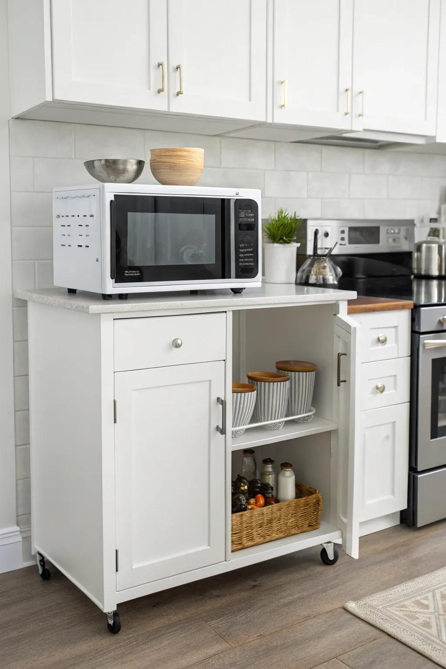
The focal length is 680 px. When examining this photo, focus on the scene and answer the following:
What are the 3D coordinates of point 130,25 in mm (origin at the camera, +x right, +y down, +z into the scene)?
(-270, -900, 1995)

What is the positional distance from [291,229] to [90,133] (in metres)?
0.83

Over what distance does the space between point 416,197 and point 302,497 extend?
5.60ft

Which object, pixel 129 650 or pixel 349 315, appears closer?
pixel 129 650

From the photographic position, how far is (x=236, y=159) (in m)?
2.69

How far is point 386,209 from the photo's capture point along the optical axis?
3.21m

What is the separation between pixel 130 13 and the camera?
1990mm

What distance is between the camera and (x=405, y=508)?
262 centimetres

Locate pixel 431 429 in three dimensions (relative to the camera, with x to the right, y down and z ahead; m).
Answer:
(0.79, 0.36, 2.60)

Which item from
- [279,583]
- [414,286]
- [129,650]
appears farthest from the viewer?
[414,286]

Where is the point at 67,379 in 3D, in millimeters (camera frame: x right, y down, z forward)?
(-452, 130, 1993)

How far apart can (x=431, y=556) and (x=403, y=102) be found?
1.76 m

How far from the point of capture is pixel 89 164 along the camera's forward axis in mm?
2029

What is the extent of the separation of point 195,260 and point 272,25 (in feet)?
2.93

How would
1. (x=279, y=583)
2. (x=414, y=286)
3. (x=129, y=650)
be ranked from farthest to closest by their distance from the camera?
(x=414, y=286) → (x=279, y=583) → (x=129, y=650)

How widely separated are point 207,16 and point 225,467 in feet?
4.57

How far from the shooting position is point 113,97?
199 centimetres

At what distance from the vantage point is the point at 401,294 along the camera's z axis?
107 inches

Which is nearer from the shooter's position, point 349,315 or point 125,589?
point 125,589

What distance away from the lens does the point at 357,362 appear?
2230 millimetres

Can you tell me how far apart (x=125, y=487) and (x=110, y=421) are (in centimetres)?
19

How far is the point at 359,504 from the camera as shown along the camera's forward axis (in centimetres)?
235

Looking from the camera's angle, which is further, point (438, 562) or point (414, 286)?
point (414, 286)
